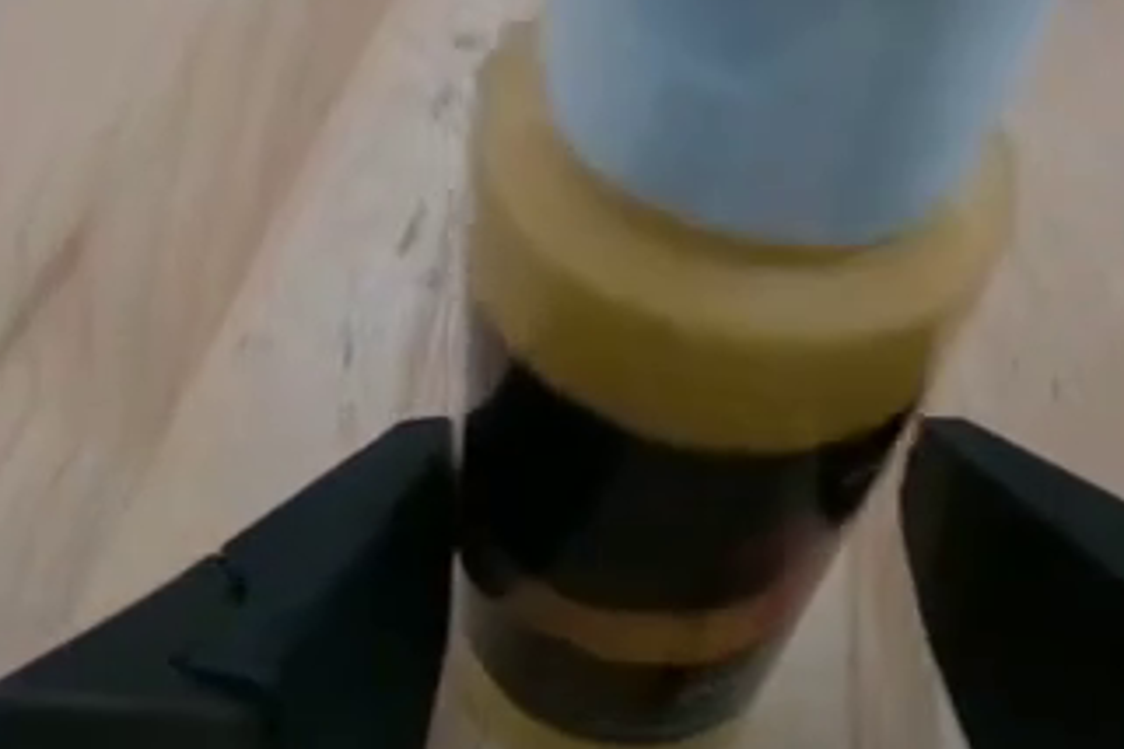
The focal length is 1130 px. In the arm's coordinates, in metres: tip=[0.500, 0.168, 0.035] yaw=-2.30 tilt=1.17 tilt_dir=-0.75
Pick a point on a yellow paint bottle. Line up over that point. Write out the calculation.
Yellow paint bottle: at (733, 229)
Going straight down, the gripper lands at: (646, 598)
Error right in the image ~ -0.005 m (measured parallel to the ground, though from here the point appears right of the landing spot)
Error up in the image ~ -0.023 m (measured parallel to the ground, though from here the point appears above the landing spot)
Image right, in the arm's axes = (cos(yaw), sin(yaw)) = (cos(-2.30), sin(-2.30)) = (-0.666, -0.746)
Image up, in the arm's axes = (-sin(yaw), cos(yaw)) = (0.746, -0.666)
Move = error right * image right + error up * image up = -0.005 * (-0.666, -0.746) + (-0.023) * (0.746, -0.666) = (-0.014, 0.019) m
New position = tip + move = (0.500, 0.168) + (-0.014, 0.019) = (0.486, 0.187) m
Distance to move = sqrt((-0.014)**2 + 0.019**2) = 0.024 m
Lined up before the move (within 0.02 m)? 0.024 >= 0.02, so no
